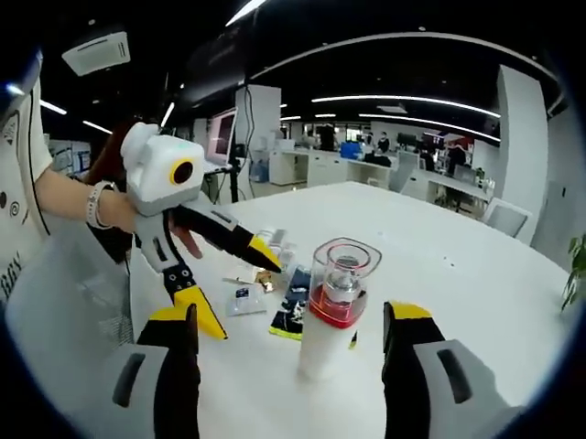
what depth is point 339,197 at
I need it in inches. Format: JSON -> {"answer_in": 32.8}
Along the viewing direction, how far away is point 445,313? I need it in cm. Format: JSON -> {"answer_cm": 22.5}
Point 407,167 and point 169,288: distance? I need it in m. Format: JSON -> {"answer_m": 2.216}
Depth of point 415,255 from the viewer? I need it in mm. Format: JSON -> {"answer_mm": 397}
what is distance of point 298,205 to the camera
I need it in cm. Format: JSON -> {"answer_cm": 71.0}
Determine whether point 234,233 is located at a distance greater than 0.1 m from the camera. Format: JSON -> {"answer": true}
